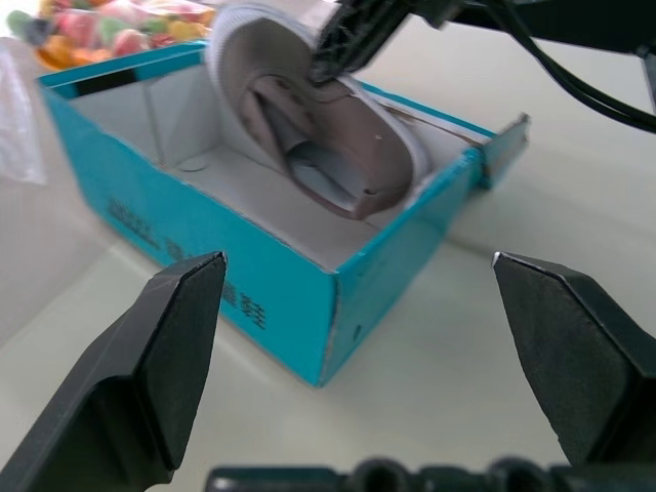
What's the distance to the spot at pixel (522, 122) from the camera position?
The camera is 30.1 centimeters from the spot at pixel (522, 122).
How far into the scene is the spot at pixel (519, 146), counting from the camera?
About 33.1 centimeters from the camera.
What's the range from the camera to the spot at pixel (46, 86)?
Maybe 22.9 centimeters.
How do the spot at pixel (366, 264) and the spot at pixel (174, 81) compare, which is closer to the camera?
The closer one is the spot at pixel (366, 264).
In this photo, does the spot at pixel (299, 282) lie less than 13 centimeters from the point the shot was taken from?
No
The spot at pixel (265, 57) is how far from the camera?
Approximately 26.0 centimeters.
